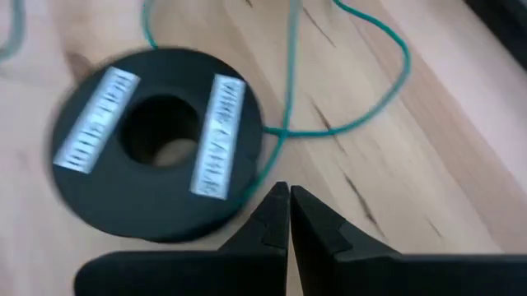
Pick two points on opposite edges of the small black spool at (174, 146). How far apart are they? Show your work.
Actual size ≈ 6.5 cm
Edge pixels: (54, 127), (257, 159)
Apparent size = √((257 − 54)² + (159 − 127)²) = 206 px
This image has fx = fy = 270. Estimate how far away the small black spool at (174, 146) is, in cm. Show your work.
Distance = focal length × actual size ÷ apparent size = 270 × 6.5 ÷ 206 = 8.5 cm
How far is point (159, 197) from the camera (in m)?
0.078
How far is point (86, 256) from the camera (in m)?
0.106
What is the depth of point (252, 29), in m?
0.147
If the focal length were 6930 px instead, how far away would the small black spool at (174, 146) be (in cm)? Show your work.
Distance = focal length × actual size ÷ apparent size = 6930 × 6.5 ÷ 206 = 218.7 cm
